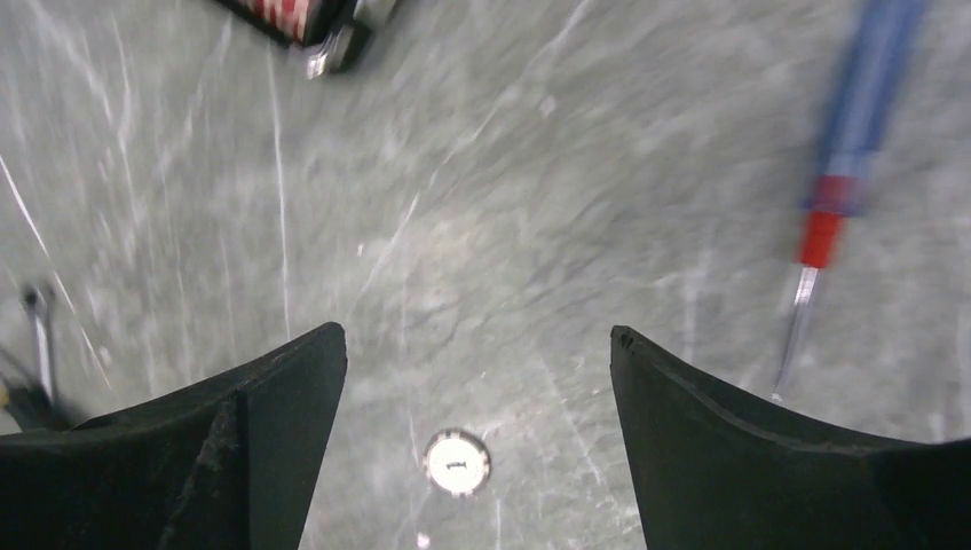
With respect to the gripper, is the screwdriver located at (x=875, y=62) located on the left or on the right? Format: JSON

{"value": "right"}

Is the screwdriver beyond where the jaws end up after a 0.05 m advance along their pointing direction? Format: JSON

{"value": true}

